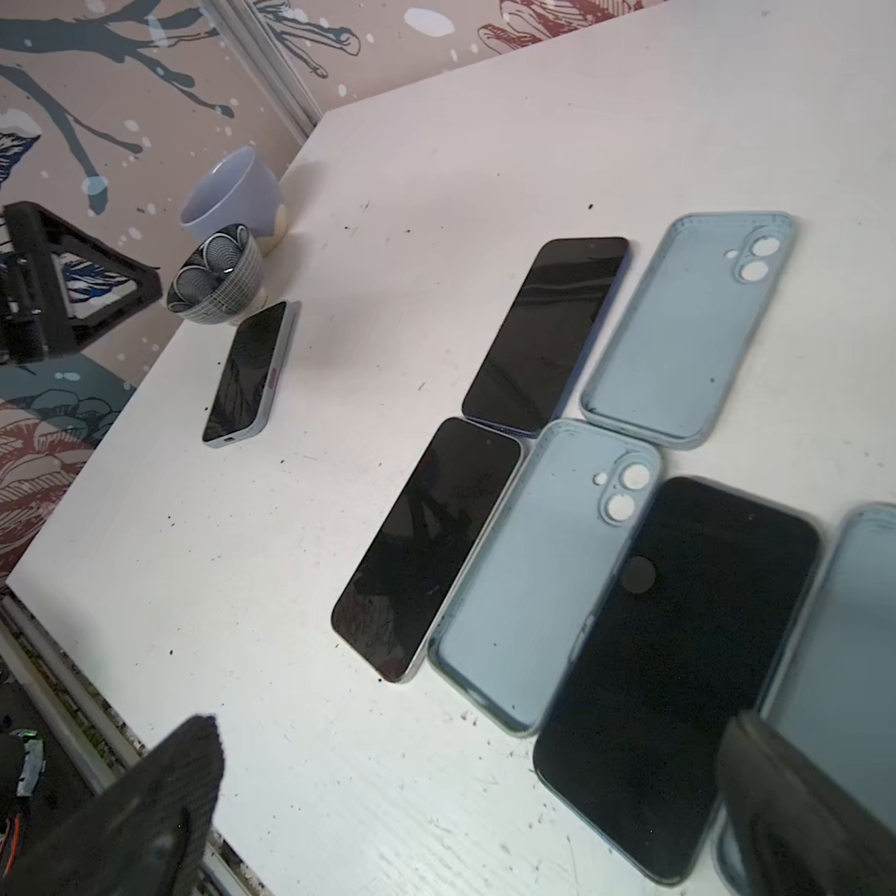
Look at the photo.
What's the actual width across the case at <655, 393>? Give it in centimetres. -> My estimate is 7.6 cm.
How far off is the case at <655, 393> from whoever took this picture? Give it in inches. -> Maybe 11.4 in.
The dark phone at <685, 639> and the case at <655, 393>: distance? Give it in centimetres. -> approx 12.6 cm
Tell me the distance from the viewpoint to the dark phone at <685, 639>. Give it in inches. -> Roughly 8.8 in from the viewpoint.
